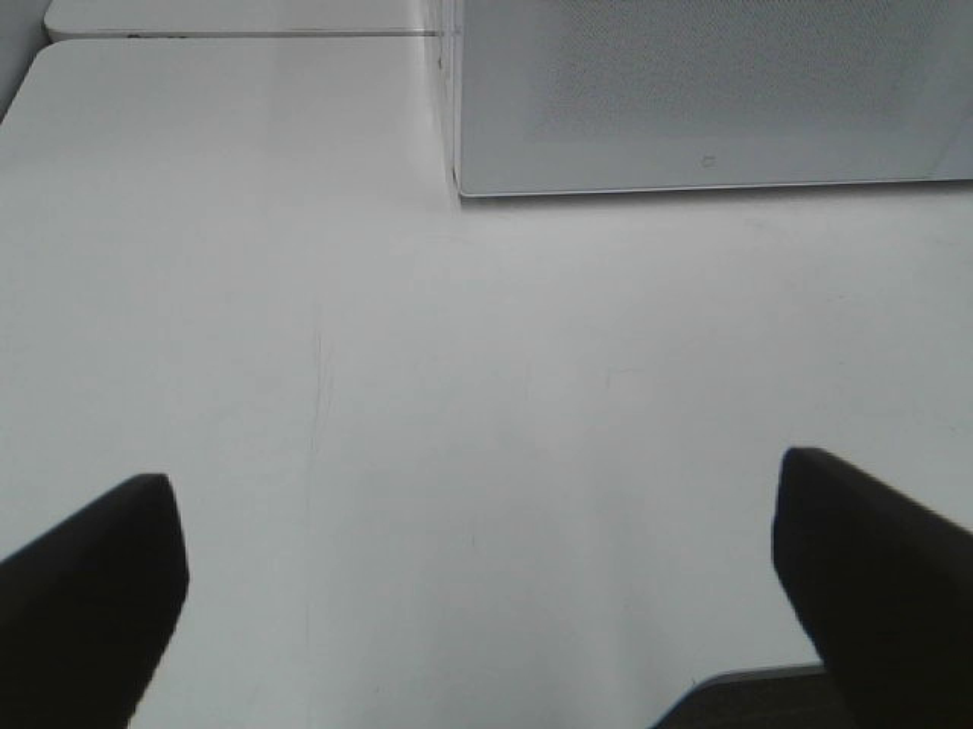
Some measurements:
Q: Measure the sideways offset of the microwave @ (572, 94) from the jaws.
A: 6.1 centimetres to the right
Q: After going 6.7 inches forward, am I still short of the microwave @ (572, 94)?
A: yep
